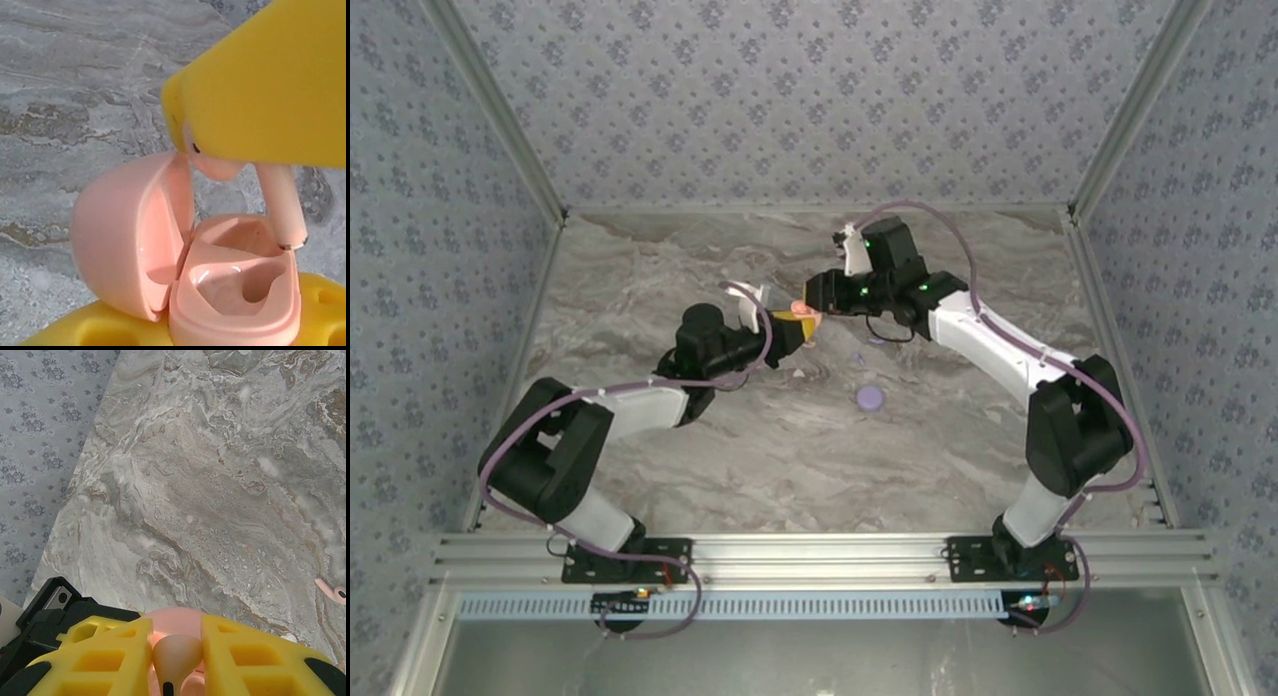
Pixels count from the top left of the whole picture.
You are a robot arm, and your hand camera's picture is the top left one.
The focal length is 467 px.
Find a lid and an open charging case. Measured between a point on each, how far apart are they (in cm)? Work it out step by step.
Lid: at (130, 240), depth ≈ 6.5 cm
Open charging case: at (237, 305), depth ≈ 7.7 cm
Difference across the image ≈ 2.0 cm
Depth difference = 7.7 - 6.5 = 1.2 cm
Total distance = √(difference across the image² + depth difference²) = √(2.0² + 1.2²) = 2.3 cm
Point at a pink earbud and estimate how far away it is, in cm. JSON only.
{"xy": [284, 204], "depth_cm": 8.3}
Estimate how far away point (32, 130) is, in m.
0.337
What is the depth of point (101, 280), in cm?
6.8
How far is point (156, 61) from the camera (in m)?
0.506
